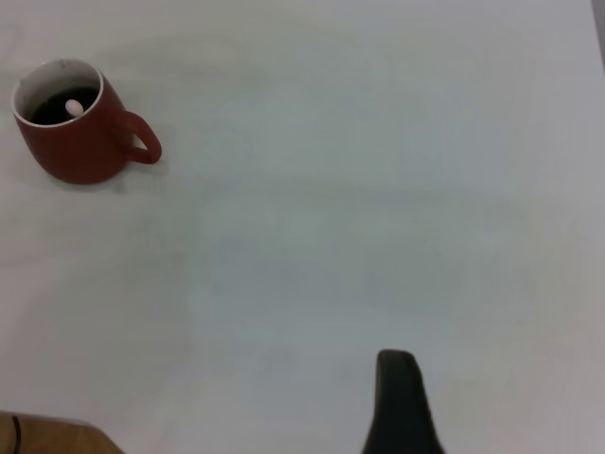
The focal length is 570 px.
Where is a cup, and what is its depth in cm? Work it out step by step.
Position in the image: (80, 142)
Edge pixels: (40, 165), (117, 94)
Span in the image = √((117 - 40)² + (165 - 94)²) = 105 px
Physical span ≈ 10.2 cm
Depth = focal length · physical span / span in the image = 570 · 10.2 / 105 = 55.4 cm
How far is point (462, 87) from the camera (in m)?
0.636
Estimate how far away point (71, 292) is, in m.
0.511
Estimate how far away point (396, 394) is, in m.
0.104
